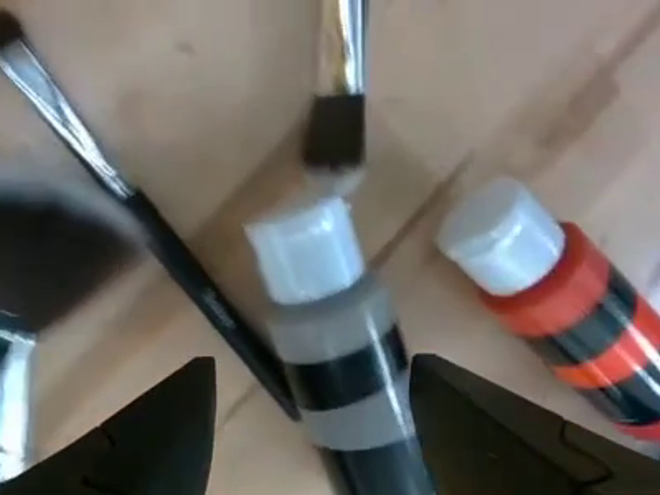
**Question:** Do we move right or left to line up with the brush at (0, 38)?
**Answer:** left

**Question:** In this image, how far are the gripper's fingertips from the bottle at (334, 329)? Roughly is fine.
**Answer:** 2 centimeters

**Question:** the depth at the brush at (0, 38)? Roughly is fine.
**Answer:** 12 centimeters

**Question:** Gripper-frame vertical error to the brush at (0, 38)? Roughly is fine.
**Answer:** 7 centimeters up

